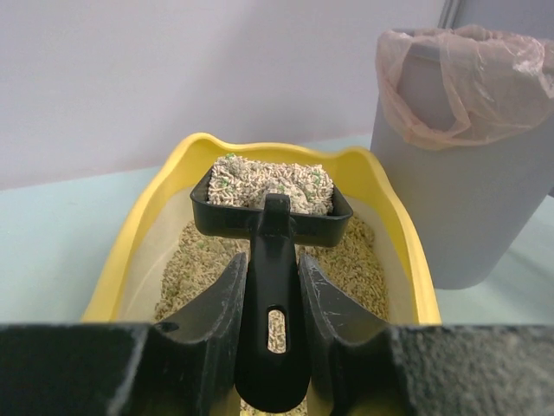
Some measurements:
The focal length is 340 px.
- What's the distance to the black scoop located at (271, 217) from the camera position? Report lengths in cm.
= 16.2
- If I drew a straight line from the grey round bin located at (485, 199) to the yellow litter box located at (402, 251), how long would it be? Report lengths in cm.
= 12.5
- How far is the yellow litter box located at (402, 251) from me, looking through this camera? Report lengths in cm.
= 28.9
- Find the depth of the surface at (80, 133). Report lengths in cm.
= 55.1
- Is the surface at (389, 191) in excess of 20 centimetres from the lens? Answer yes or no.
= Yes
